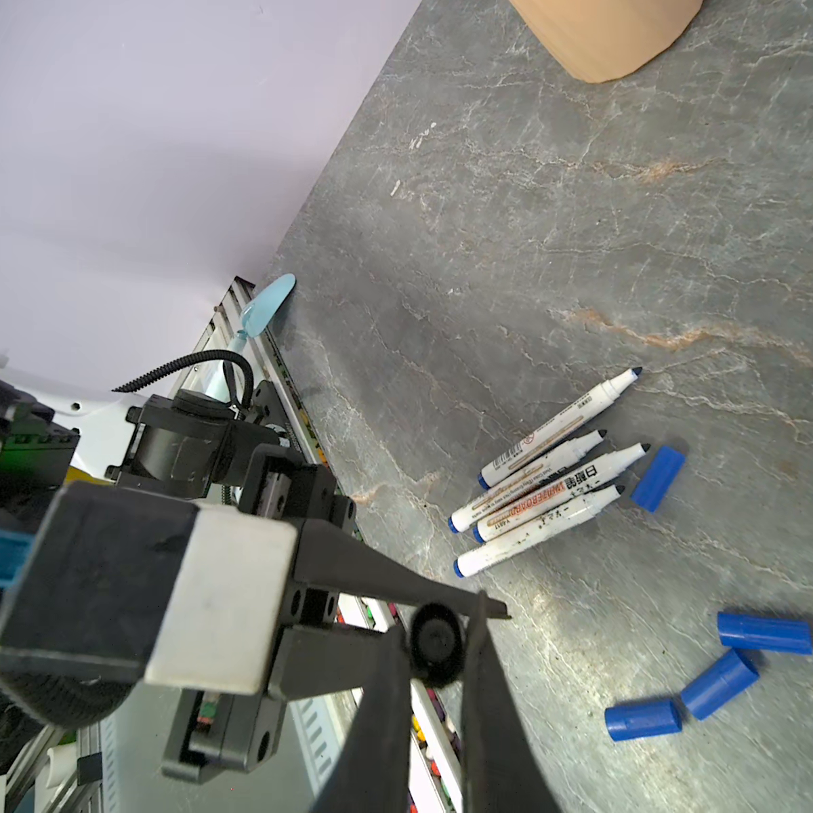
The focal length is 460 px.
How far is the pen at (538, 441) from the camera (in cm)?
28.8
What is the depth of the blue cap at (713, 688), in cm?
20.6
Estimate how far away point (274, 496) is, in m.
0.174
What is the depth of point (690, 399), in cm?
25.7
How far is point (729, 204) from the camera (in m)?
0.268
